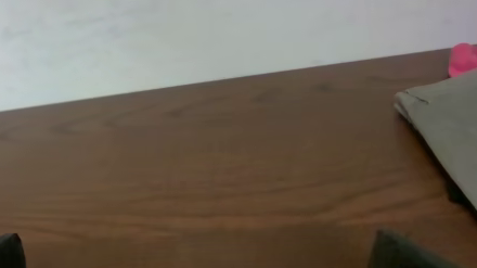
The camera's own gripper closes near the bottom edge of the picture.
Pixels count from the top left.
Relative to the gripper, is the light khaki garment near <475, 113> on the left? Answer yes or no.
no
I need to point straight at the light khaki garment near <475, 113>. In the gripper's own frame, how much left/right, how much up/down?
27.2 centimeters right; 5.3 centimeters down
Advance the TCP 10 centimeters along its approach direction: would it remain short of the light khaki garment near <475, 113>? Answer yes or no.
yes
